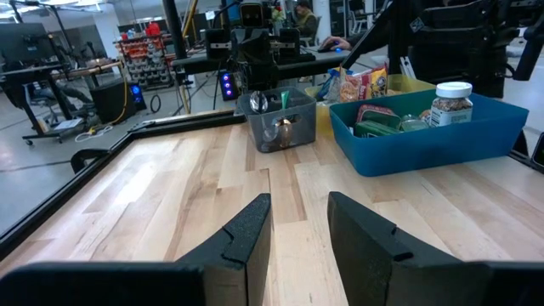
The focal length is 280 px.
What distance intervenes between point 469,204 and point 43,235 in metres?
0.582

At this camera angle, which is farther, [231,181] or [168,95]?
[168,95]

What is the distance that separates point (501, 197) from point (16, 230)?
25.79 inches

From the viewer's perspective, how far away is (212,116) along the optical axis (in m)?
0.797

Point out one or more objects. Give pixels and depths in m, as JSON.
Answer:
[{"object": "white-lidded jar", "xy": [452, 102], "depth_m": 0.399}]

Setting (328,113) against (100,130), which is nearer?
(328,113)

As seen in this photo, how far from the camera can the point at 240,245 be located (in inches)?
2.57

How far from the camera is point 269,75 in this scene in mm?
689

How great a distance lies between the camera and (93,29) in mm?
4333

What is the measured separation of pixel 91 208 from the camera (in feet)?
1.473

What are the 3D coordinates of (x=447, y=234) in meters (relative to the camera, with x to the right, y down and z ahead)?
(0.186, 0.084, 0.294)

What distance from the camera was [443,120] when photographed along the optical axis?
40.8 cm

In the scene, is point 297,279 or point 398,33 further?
point 398,33

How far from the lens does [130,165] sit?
23.22 inches

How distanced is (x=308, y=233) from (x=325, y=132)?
306 mm

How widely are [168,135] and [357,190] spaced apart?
1.768 ft

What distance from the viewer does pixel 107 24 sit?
4426 mm

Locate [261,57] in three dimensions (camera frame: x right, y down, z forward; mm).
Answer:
(-25, -191, 532)
